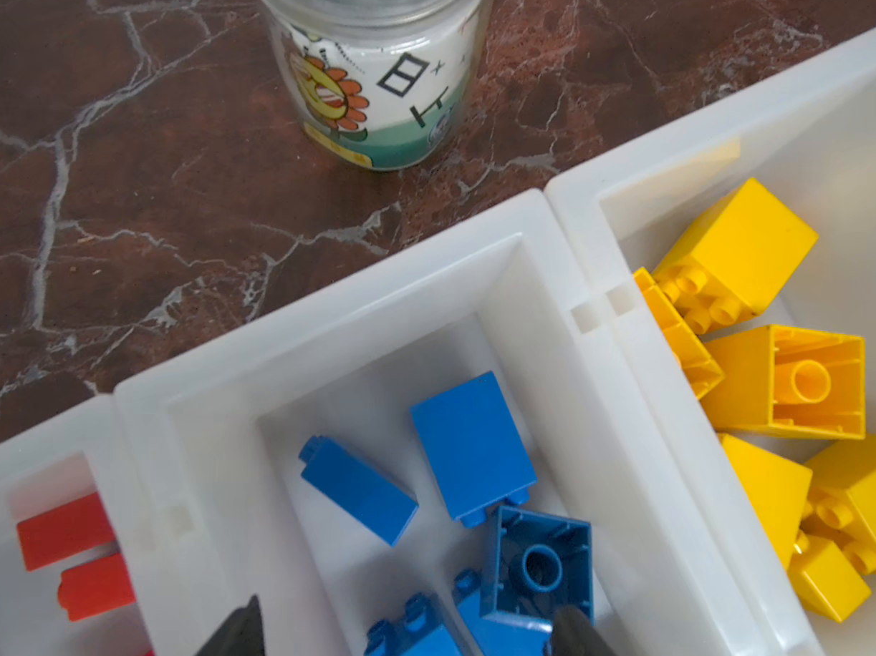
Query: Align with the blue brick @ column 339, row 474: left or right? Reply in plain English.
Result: Left, judging by the image.
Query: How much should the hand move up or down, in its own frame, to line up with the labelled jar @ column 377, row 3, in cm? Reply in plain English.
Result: I'd say 11.0 cm up.
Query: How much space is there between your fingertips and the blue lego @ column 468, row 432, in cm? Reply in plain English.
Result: 7.8 cm.
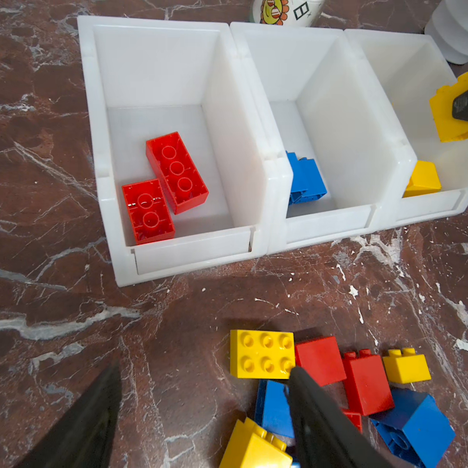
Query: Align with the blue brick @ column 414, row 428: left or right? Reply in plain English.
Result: Right, judging by the image.
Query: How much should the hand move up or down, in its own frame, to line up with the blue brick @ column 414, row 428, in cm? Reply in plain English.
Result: I'd say 12.6 cm down.
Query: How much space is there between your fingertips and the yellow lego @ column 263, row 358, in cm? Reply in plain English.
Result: 12.5 cm.
